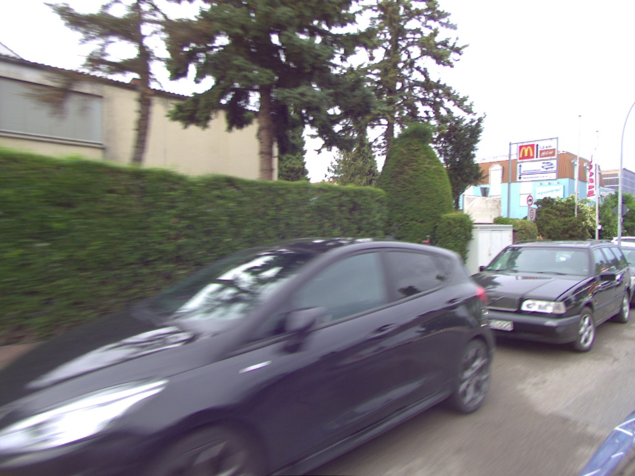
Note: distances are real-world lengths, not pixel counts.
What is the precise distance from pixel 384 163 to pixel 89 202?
7872 mm

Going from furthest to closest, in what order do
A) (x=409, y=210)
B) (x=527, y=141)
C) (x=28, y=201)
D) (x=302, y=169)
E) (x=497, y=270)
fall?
(x=302, y=169) > (x=527, y=141) > (x=409, y=210) > (x=497, y=270) > (x=28, y=201)

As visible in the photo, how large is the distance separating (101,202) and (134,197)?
0.49 m

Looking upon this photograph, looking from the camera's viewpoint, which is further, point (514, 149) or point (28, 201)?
point (514, 149)

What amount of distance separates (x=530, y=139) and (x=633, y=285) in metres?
7.45

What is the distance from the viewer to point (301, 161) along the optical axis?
77.9 ft

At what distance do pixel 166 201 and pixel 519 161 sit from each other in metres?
12.6

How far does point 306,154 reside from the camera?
24.5 metres

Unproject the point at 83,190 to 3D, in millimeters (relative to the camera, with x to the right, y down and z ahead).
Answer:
(-2701, -523, 4490)

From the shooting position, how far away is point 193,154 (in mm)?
15162

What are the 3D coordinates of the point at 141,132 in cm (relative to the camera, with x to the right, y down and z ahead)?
(-328, -189, 724)

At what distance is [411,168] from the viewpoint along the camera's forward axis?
32.8ft

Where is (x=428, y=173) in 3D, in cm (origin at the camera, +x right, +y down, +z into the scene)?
(279, -155, 994)

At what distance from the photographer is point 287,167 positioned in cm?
2324

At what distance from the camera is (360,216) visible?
24.8 feet

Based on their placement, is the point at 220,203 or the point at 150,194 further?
the point at 220,203

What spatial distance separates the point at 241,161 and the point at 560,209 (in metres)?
18.6

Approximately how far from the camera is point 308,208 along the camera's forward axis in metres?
6.74

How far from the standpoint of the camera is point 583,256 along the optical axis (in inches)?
262

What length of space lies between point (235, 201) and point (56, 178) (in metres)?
2.33

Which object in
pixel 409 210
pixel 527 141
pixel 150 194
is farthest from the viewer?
pixel 527 141

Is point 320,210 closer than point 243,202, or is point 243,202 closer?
point 243,202

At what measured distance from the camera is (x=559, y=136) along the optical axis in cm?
1284
